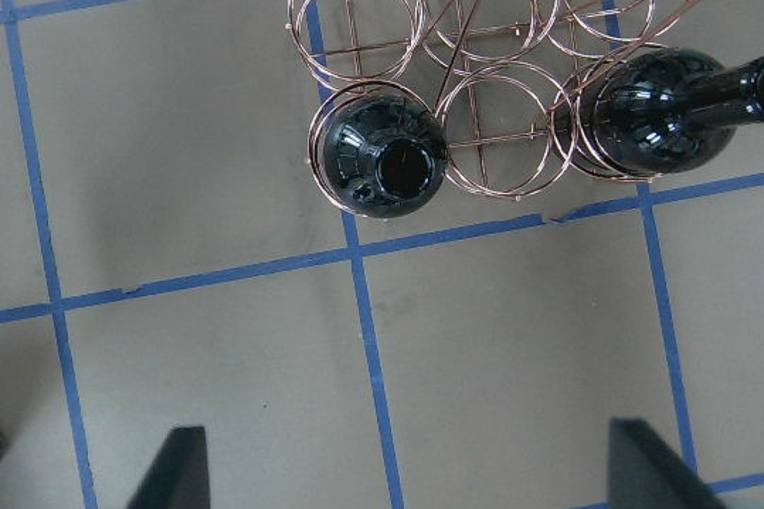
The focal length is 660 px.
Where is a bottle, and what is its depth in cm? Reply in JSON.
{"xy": [384, 145], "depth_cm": 27.8}
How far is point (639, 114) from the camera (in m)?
0.37
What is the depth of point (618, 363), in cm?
53.0
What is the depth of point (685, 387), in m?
0.53
